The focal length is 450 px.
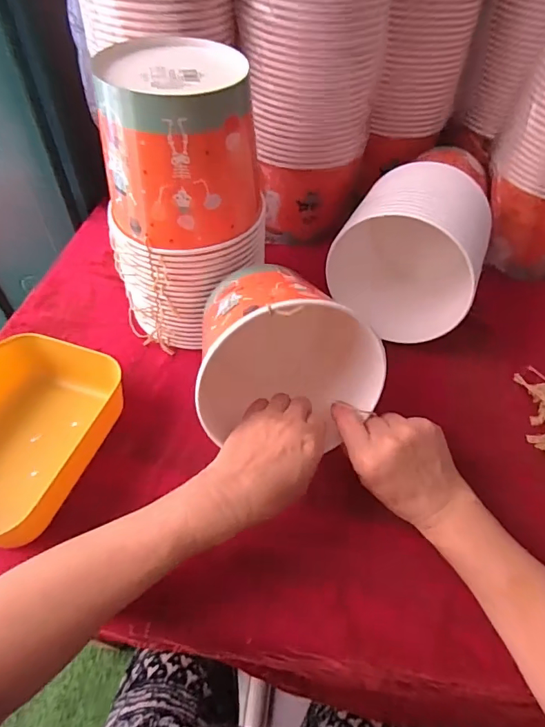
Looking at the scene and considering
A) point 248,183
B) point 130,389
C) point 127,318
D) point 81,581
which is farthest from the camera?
point 127,318

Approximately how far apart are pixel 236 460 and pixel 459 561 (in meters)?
0.20

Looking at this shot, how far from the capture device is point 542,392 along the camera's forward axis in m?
0.51

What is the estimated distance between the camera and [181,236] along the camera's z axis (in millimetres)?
421

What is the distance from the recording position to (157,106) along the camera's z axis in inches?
14.36

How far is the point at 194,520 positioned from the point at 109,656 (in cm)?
93.9

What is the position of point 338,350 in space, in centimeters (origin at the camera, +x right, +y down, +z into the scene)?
(6.8, -1.4, 45.9)

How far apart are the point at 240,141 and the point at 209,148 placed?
0.04 m

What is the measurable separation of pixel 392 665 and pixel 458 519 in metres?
0.13

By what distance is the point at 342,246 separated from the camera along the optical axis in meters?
0.59

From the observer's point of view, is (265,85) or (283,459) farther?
(265,85)

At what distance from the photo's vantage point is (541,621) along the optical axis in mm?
313

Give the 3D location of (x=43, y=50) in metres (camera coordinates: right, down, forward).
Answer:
(-0.303, -0.415, 0.597)

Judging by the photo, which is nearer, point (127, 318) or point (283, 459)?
point (283, 459)

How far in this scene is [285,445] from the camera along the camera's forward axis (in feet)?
1.17

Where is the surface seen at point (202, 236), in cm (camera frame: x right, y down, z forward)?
(-6.7, -12.2, 42.8)

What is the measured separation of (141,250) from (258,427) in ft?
0.70

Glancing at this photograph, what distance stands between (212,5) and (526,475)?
596mm

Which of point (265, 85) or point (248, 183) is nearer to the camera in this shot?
point (248, 183)

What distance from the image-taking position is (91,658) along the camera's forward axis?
1.01 m

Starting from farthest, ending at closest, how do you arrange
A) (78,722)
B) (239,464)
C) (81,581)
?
(78,722), (239,464), (81,581)

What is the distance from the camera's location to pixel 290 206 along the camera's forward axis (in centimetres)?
62.8

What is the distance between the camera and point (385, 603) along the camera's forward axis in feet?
1.23
